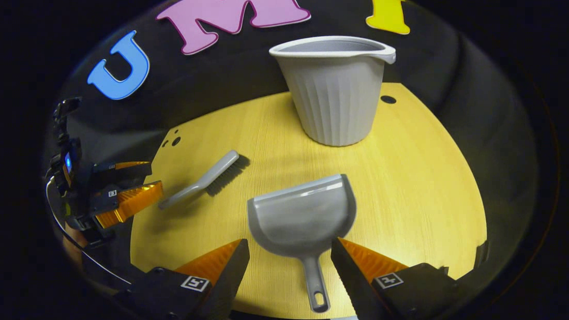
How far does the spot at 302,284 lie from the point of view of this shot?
Roughly 207 mm.

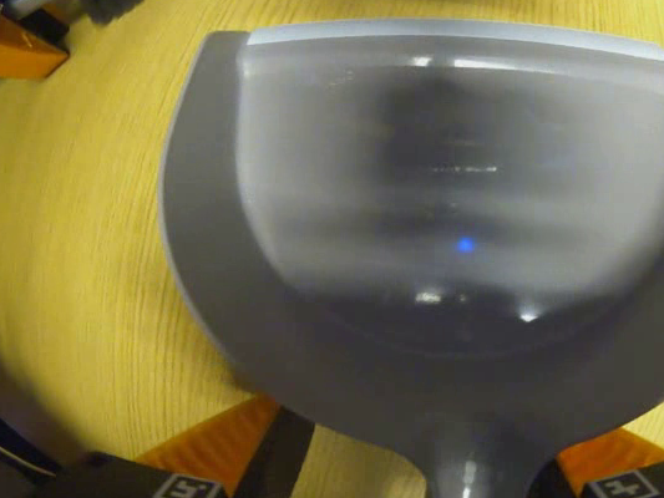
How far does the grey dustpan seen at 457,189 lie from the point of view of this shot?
Roughly 131 mm.

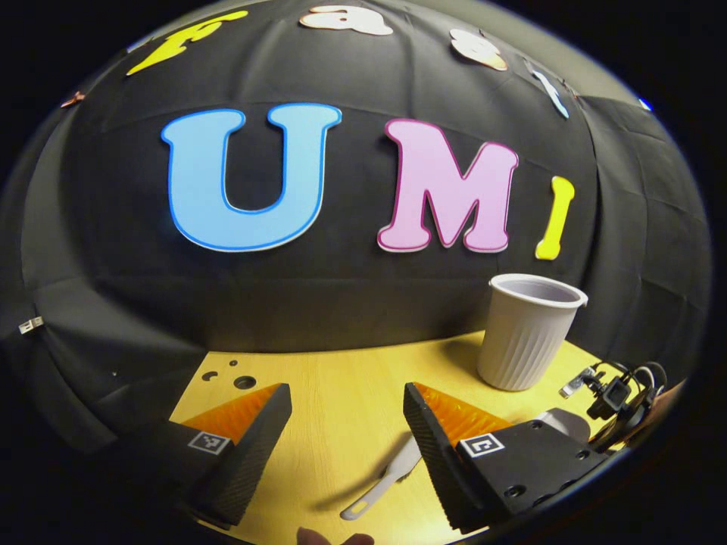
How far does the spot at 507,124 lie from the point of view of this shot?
Roughly 443 mm.

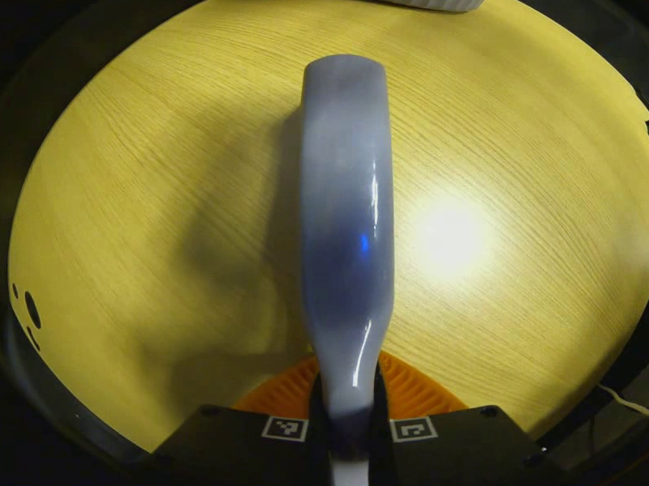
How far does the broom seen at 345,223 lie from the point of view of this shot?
Roughly 87 mm.

